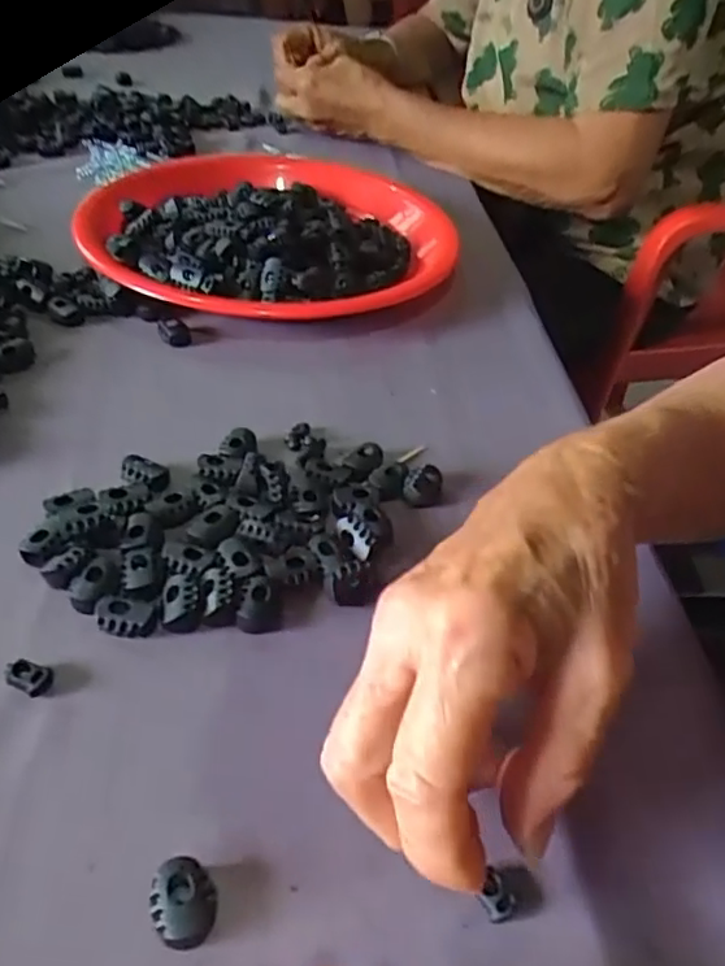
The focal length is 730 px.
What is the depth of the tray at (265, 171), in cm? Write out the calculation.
Endpoints: (71, 236), (460, 236)
Real size ~ 27.5 cm
Size in pixels = 460 - 71 = 389 px
Depth = focal length * real size / size in pixels = 730 * 27.5 / 389 = 51.6 cm
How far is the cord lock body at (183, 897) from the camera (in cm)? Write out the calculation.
Endpoints: (183, 855), (183, 950)
Real size ~ 2.7 cm
Size in pixels = 950 - 855 = 95 px
Depth = focal length * real size / size in pixels = 730 * 2.7 / 95 = 20.7 cm
